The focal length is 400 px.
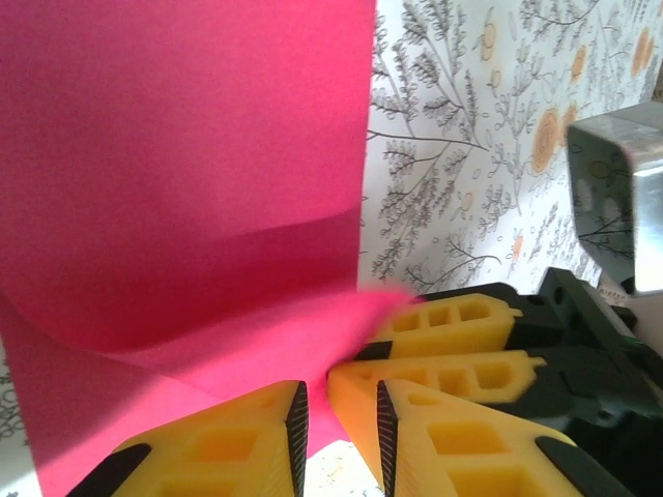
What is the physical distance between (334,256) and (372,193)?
2.5cm

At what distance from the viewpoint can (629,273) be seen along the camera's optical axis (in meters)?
0.106

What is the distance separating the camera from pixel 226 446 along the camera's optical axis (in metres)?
0.071

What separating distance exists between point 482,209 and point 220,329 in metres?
0.151

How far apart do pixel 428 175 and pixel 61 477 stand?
143 millimetres

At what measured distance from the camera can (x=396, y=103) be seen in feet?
0.429

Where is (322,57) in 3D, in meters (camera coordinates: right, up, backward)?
(-0.003, 0.049, -0.104)

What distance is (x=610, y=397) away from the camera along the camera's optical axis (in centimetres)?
10.0

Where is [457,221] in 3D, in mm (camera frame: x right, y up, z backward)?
(57, 13, -188)

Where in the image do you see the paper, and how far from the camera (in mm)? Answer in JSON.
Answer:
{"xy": [186, 155], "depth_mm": 85}

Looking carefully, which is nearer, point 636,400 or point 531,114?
point 636,400

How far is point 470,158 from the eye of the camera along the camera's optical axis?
0.180 metres

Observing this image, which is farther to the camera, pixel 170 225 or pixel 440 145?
pixel 440 145

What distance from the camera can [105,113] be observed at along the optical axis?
71 mm

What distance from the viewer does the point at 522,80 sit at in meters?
0.196

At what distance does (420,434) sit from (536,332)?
0.086 m

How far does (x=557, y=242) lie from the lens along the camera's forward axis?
1.105 ft

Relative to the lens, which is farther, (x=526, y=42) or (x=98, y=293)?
(x=526, y=42)
